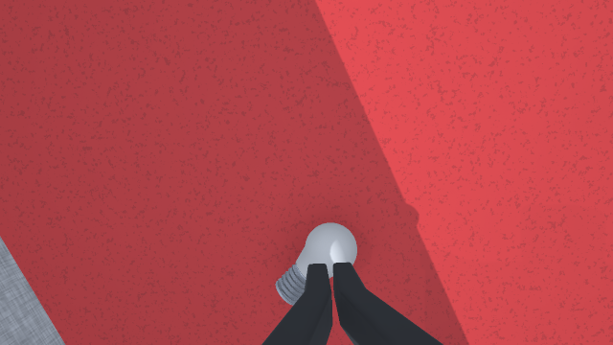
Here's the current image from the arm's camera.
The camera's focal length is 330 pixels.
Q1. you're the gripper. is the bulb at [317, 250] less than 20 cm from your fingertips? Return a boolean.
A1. true

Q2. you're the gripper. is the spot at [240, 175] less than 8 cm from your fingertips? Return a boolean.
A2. false

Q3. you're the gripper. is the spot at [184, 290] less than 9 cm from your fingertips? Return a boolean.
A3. false

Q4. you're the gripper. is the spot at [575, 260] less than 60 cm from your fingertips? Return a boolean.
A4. true

